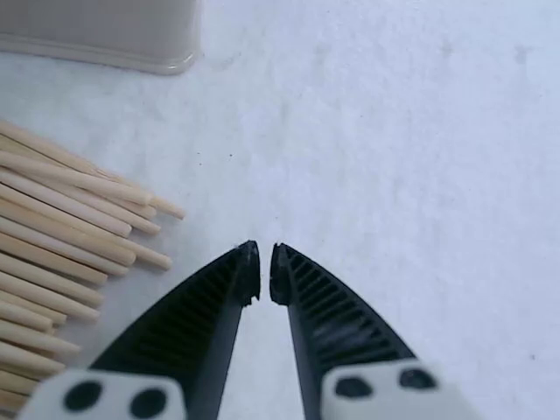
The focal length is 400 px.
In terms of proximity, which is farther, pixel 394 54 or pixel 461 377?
pixel 394 54

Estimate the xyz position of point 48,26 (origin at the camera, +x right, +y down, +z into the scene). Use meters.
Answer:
(-0.101, -0.079, 0.177)

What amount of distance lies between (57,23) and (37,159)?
0.063 meters

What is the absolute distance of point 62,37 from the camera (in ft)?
0.603

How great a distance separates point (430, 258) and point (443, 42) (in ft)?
0.547

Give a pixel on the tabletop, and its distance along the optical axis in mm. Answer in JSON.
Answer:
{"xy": [393, 130], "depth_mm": 238}

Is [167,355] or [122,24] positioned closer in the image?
[167,355]

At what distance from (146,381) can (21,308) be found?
0.092 metres

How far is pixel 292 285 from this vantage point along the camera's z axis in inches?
4.32

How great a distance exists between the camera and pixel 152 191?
0.180 m

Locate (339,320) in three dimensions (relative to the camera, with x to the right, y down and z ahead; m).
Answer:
(0.016, 0.028, 0.096)

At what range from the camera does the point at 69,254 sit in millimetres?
153

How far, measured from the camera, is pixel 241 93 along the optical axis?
21.9 cm

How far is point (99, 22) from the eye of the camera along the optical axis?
0.175 m

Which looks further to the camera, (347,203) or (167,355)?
(347,203)

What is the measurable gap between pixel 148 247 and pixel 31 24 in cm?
11.2

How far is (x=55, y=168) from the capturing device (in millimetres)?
160

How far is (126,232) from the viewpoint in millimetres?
162
